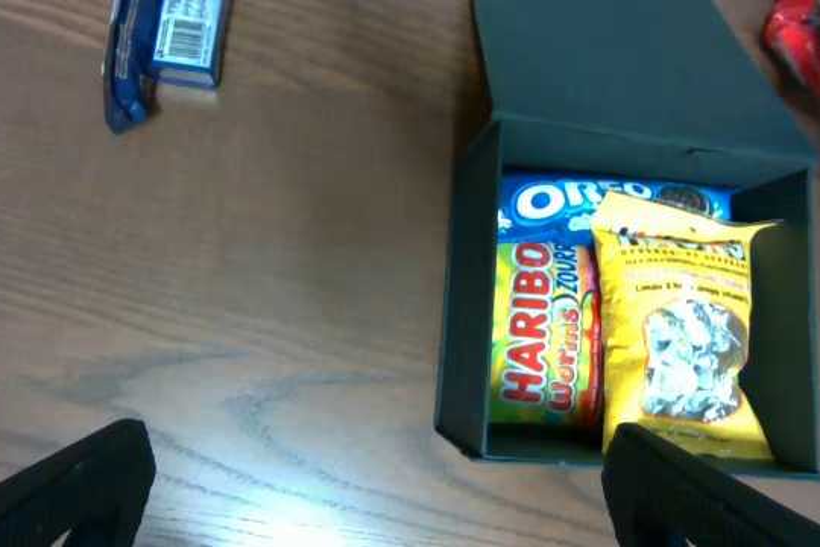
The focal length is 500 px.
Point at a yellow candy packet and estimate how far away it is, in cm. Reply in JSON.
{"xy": [671, 252], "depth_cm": 29.8}
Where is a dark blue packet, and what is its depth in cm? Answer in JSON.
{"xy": [125, 69], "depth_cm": 29.7}
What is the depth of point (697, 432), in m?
0.29
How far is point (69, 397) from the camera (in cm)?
29.7
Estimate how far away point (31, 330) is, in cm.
29.9
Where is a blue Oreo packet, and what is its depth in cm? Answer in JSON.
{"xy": [547, 199], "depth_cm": 30.1}
